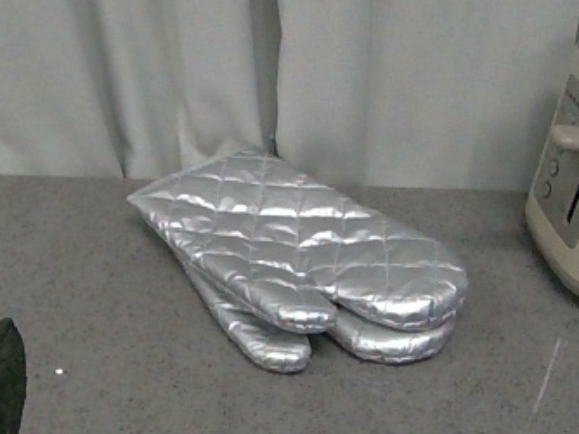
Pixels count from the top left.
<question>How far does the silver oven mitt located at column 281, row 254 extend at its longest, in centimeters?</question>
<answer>28</answer>
